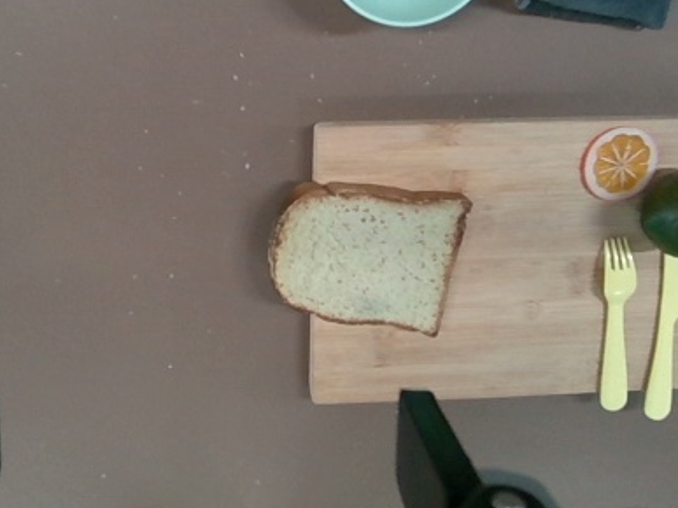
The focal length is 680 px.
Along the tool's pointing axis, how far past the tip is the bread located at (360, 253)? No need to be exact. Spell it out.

thirty-four centimetres

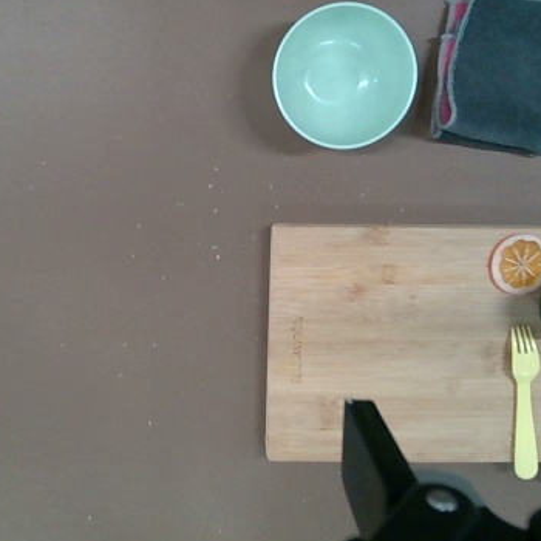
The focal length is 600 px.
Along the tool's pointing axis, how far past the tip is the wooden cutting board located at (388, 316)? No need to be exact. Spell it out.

thirty-nine centimetres

